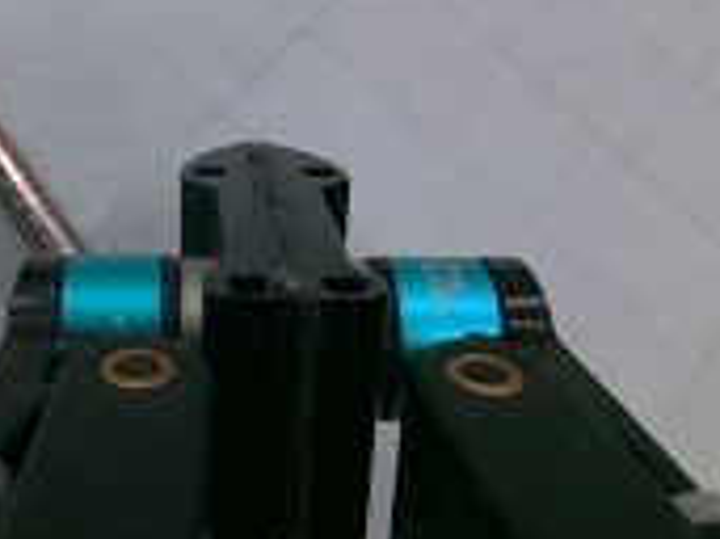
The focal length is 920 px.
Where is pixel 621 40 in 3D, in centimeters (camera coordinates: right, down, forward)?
(4.0, -3.6, 15.0)

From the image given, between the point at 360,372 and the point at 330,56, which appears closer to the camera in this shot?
the point at 360,372

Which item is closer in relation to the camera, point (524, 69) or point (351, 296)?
point (351, 296)

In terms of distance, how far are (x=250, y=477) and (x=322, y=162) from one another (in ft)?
0.113

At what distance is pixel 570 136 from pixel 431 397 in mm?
82

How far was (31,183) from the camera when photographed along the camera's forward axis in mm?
107

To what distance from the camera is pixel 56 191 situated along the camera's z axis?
112 millimetres

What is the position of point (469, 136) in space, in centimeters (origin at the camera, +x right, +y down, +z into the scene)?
(1.5, -1.9, 13.6)

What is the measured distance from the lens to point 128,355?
0.228 feet

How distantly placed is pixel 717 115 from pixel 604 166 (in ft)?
0.076

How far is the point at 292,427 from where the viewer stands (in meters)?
0.077

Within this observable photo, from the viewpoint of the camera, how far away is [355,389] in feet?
0.253

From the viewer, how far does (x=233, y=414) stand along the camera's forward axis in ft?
0.250

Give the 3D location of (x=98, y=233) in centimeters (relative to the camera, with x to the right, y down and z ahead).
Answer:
(-3.3, -0.4, 11.3)

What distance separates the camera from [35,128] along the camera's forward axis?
0.114 m

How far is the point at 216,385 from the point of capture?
0.076 m

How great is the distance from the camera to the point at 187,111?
122 mm

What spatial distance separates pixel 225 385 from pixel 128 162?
51 millimetres

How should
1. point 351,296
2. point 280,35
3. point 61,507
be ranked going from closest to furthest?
point 61,507
point 351,296
point 280,35

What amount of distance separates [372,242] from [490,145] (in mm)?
25

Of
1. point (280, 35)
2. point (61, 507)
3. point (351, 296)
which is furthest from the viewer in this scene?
point (280, 35)
